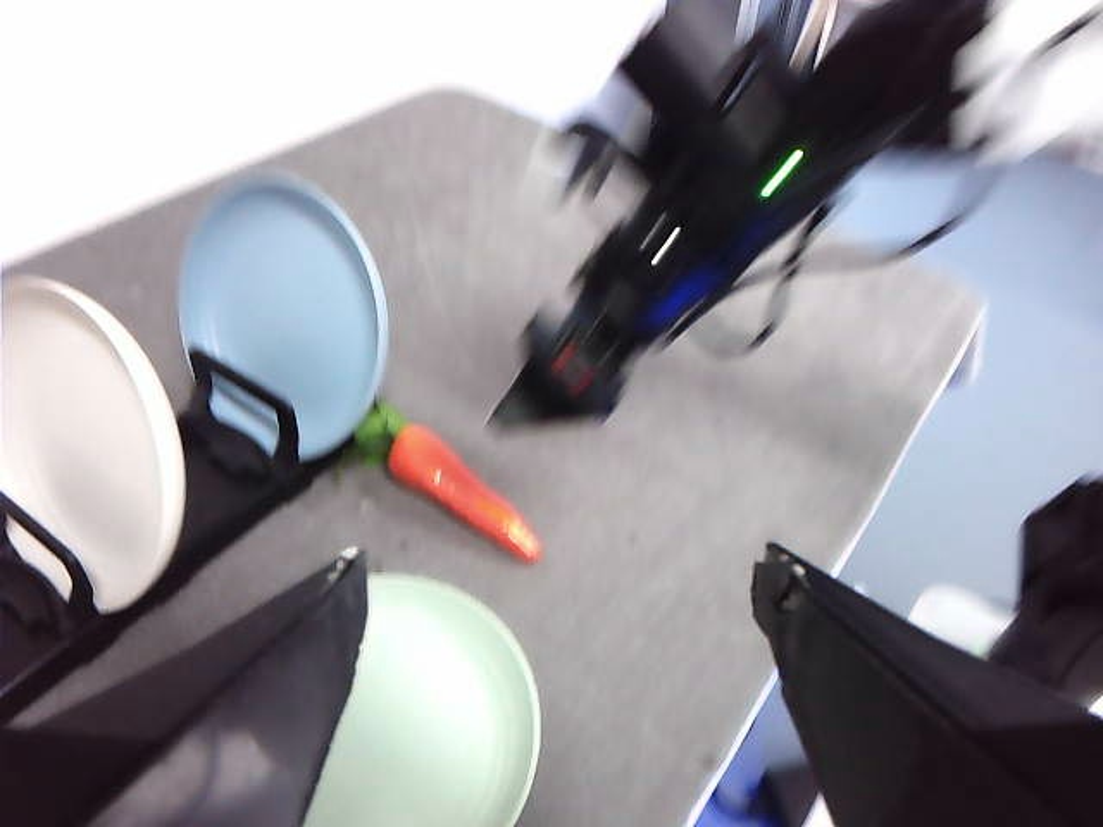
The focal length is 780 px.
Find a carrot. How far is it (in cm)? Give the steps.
Pixel: (457, 488)
Edges: (440, 505), (466, 465)
Span in pixels = √((466 − 440)² + (505 − 465)²) = 48 px
Real span ≈ 3.6 cm
Depth = focal length × real span ÷ span in pixels = 780 × 3.6 ÷ 48 = 58.5 cm
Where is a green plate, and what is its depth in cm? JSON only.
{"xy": [440, 714], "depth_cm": 47.5}
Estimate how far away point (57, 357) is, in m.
0.488
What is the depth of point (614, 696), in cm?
49.6
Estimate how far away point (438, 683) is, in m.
0.488
